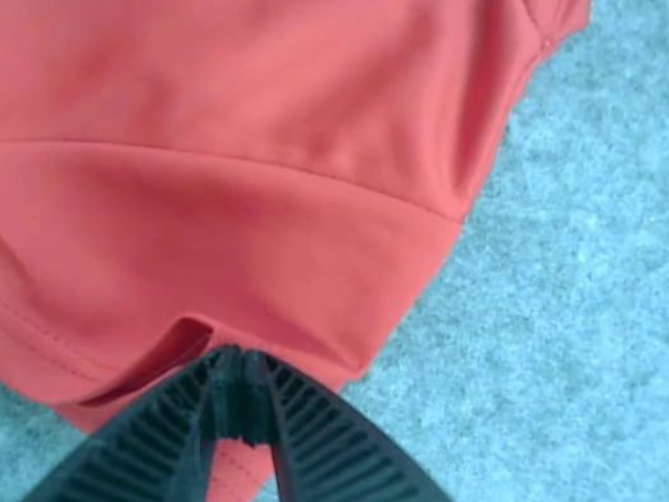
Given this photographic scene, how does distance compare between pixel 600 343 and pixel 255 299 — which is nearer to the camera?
pixel 255 299

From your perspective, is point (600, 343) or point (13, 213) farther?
point (600, 343)

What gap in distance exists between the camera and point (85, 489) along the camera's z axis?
8.1 centimetres

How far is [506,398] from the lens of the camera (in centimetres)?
16.8

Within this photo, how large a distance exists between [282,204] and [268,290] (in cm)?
2.1

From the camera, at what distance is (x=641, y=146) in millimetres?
180

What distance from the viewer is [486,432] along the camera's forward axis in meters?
0.166

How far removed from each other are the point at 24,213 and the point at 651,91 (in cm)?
18.1

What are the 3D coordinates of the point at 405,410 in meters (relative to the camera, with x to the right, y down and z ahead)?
(0.020, 0.045, 0.165)

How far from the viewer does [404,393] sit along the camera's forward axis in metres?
0.165

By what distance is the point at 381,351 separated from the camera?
16.6 centimetres

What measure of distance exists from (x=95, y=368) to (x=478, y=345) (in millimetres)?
103

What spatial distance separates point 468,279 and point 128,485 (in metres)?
0.113

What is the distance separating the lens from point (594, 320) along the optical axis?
172 millimetres

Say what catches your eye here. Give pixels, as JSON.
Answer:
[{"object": "red shirt", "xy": [217, 192]}]

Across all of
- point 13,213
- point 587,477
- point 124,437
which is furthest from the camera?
point 587,477

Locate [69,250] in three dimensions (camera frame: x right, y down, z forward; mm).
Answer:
(-65, 0, 140)

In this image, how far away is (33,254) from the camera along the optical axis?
13.9 cm
